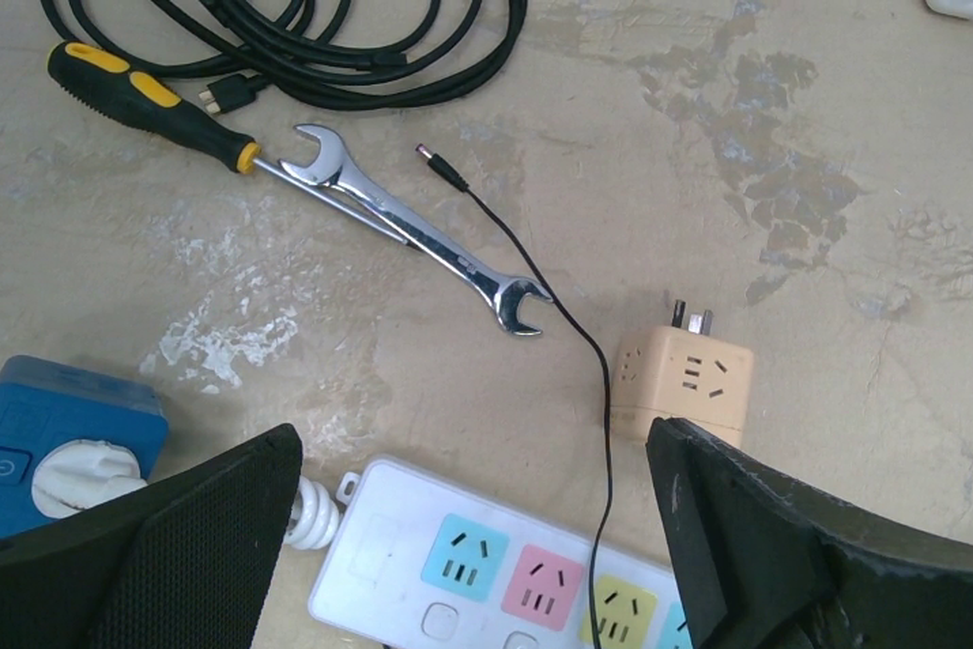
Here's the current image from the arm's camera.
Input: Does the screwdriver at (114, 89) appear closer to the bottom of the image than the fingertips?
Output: no
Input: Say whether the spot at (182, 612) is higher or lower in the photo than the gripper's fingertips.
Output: lower
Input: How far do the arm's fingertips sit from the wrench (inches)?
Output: approx. 8.6 inches
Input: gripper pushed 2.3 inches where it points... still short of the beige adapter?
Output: yes
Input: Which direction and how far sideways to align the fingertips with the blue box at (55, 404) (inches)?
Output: 6.4 inches left
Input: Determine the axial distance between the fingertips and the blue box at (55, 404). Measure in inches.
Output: approx. 1.7 inches
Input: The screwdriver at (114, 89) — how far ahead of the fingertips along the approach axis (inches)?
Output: approx. 7.7 inches
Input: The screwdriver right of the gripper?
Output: no
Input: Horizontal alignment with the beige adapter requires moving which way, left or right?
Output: right
